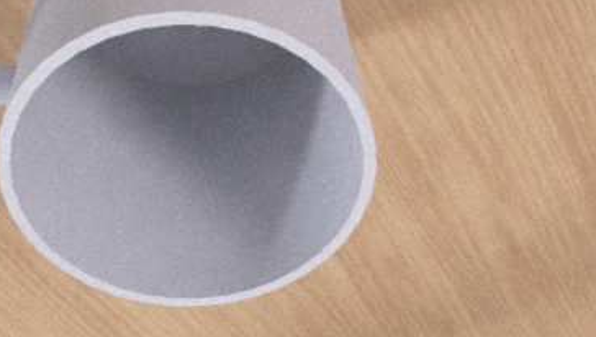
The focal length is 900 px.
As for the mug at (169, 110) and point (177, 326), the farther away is point (177, 326).
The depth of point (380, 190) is 36.8 centimetres.
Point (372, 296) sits 40.8 centimetres from the camera.
